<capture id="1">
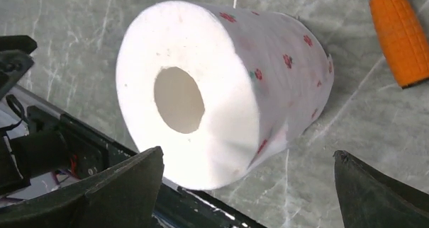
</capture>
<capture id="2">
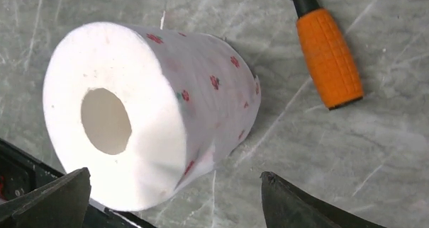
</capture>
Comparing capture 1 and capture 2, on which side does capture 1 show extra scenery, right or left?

left

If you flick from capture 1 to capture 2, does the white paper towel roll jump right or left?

left

